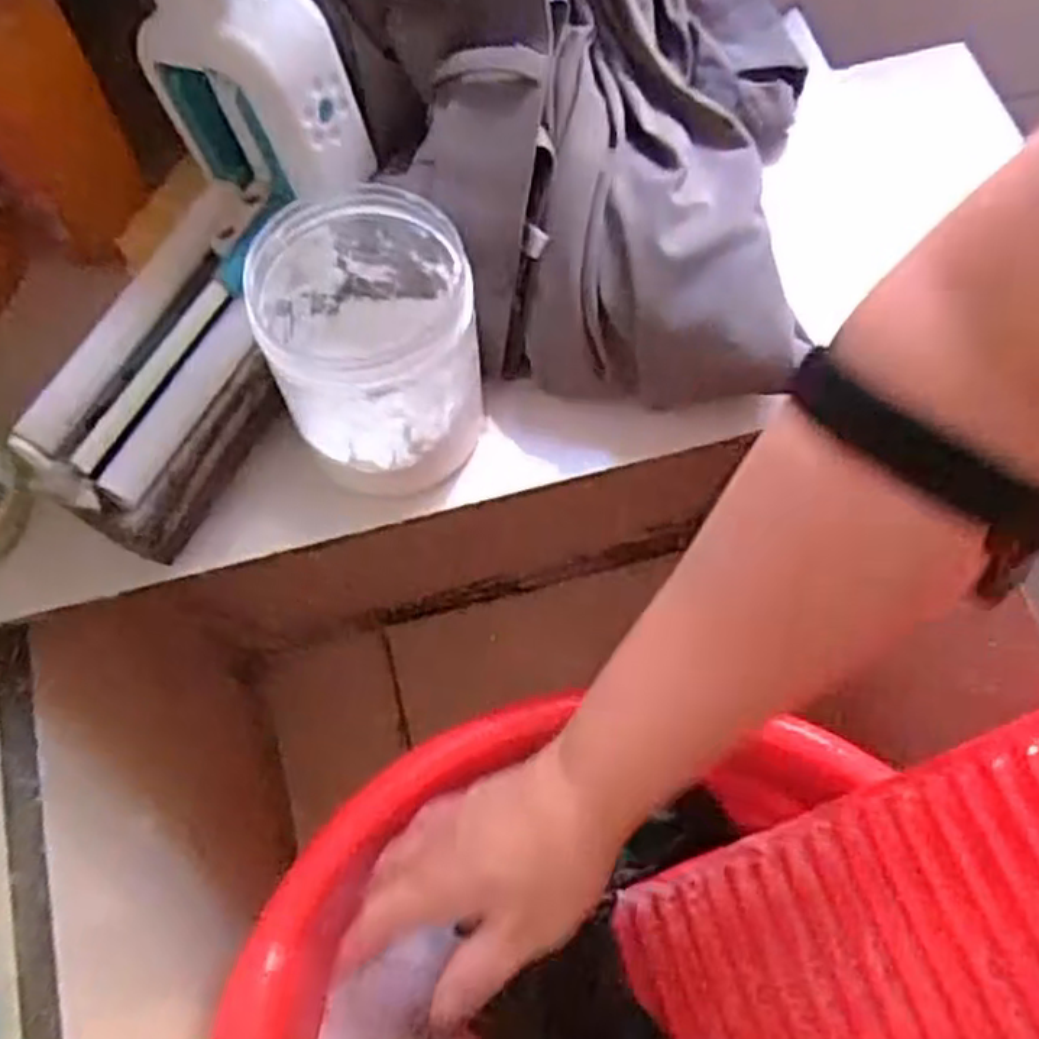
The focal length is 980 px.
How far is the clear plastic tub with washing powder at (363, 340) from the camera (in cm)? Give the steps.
Edges: (371, 183), (371, 495)
True size ≈ 12.8 cm
Apparent size = 495 − 183 = 312 px
Distance from the camera = focal length × true size ÷ apparent size = 980 × 12.8 ÷ 312 = 40.2 cm
